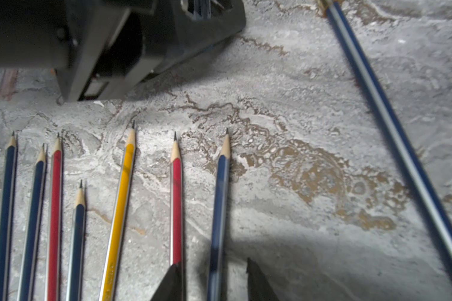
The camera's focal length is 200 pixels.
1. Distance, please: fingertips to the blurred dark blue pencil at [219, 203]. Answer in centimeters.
3 centimetres.
